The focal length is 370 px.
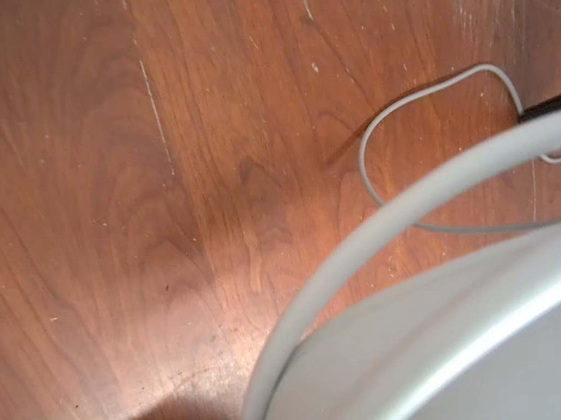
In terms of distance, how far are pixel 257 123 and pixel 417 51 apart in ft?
0.466

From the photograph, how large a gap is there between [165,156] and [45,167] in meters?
0.055

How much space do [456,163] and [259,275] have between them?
166mm

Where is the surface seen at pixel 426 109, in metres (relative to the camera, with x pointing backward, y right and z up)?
(-0.295, 0.110, 0.070)

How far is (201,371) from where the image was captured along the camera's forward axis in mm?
210

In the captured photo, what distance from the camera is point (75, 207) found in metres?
0.171

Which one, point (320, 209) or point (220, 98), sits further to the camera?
point (320, 209)

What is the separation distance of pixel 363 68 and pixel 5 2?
19.9cm

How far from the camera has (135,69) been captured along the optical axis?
182 mm

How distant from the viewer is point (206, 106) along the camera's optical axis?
0.202m

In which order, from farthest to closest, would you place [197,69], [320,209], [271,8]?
[320,209], [271,8], [197,69]

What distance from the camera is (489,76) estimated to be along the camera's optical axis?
33.3 cm

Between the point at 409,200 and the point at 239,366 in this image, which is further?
the point at 239,366

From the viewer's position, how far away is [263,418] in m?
0.082

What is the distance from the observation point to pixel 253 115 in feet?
0.713

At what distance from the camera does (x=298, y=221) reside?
24.0cm

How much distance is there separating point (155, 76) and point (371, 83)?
14.6 centimetres

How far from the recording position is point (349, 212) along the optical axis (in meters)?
0.262

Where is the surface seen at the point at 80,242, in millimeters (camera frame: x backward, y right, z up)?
(-172, -97, -15)

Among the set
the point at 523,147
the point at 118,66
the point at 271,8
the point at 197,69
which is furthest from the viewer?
the point at 271,8

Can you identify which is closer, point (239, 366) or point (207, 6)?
point (207, 6)

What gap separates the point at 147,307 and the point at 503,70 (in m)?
0.342

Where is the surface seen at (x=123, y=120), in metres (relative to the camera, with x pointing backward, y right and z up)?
(-0.180, -0.077, 0.040)
